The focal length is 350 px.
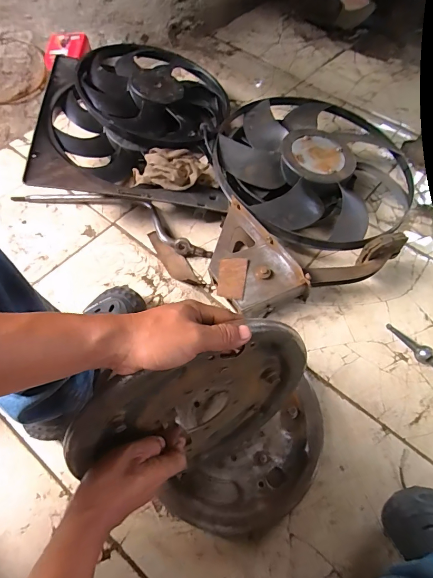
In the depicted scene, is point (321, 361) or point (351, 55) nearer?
point (321, 361)

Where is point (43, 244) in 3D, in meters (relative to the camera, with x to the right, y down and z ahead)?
(-0.368, -0.094, 0.748)

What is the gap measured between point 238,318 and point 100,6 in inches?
54.17

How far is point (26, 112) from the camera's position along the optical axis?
0.946 meters

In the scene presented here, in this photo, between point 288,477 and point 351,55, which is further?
point 351,55

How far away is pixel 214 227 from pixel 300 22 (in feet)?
2.691

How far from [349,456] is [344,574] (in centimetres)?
15.5

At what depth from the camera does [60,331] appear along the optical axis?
0.265 metres

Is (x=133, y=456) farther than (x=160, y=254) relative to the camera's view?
No

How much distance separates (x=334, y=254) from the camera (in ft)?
2.459

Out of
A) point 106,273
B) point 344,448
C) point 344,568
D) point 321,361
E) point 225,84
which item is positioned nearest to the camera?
point 344,568

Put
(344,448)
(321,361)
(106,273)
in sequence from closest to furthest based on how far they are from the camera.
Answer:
1. (344,448)
2. (321,361)
3. (106,273)

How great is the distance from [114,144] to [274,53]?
62.3 centimetres

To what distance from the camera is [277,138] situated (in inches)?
31.18

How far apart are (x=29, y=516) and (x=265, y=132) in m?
0.857

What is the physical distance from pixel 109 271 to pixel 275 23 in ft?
3.163

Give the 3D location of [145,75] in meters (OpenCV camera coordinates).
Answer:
(-0.169, -0.510, 0.837)

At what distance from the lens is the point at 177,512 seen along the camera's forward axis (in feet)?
1.650

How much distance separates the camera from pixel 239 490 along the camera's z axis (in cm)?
52.5

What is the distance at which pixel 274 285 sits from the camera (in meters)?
0.649

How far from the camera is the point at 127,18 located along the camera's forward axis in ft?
3.647

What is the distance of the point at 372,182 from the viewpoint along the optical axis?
0.844 m

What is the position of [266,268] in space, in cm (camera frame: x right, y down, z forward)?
(9.3, -3.9, 65.9)
